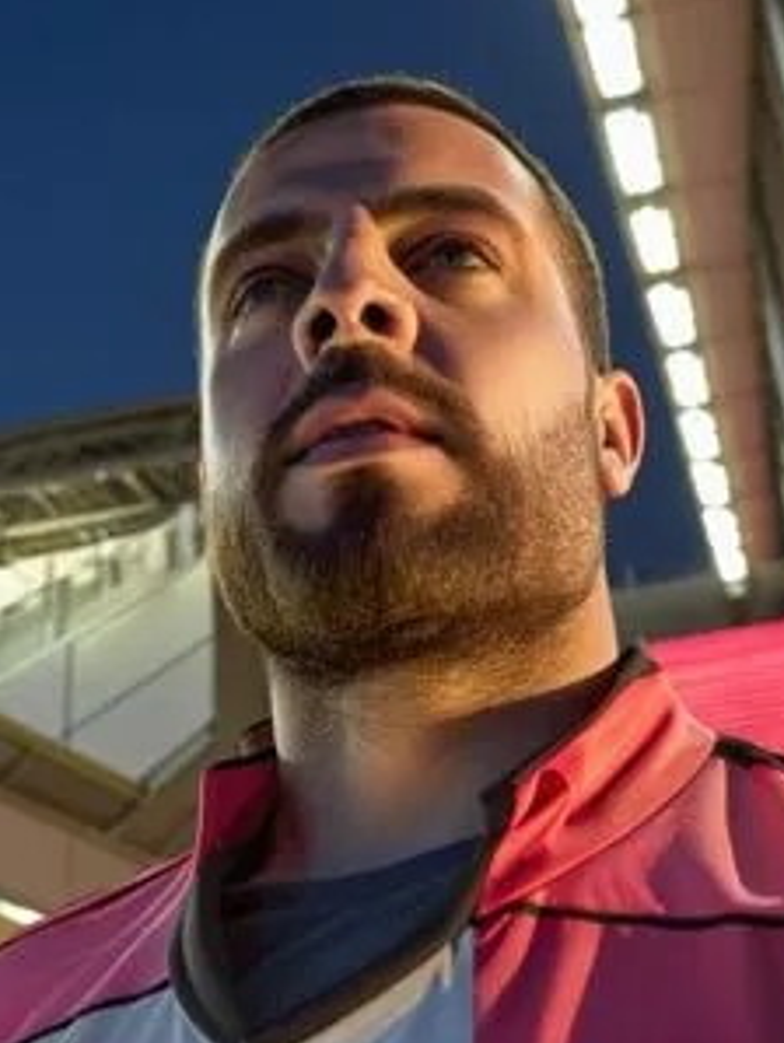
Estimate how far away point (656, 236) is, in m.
6.352
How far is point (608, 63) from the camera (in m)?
5.449
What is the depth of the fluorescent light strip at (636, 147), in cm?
587.9
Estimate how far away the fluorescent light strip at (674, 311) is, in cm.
680.5
